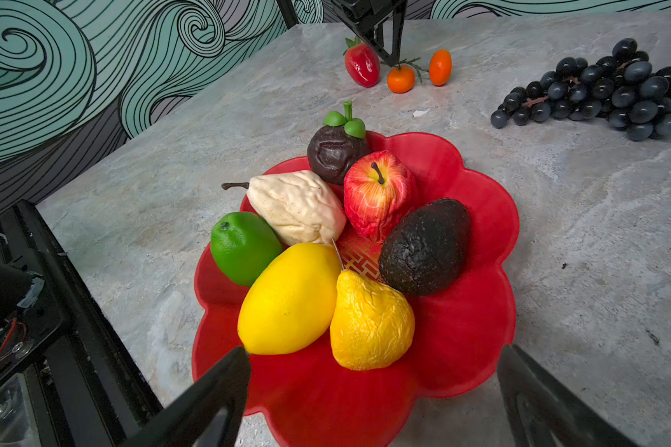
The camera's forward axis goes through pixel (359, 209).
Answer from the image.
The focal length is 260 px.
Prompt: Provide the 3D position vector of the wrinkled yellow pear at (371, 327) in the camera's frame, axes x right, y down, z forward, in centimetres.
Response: [-0.1, 6.6, 15.7]

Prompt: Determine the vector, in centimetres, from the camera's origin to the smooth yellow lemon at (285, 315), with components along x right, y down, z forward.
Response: [-5.7, 6.4, 17.1]

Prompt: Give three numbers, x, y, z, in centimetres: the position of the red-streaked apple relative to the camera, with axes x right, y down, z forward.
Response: [0.7, -1.1, 20.1]

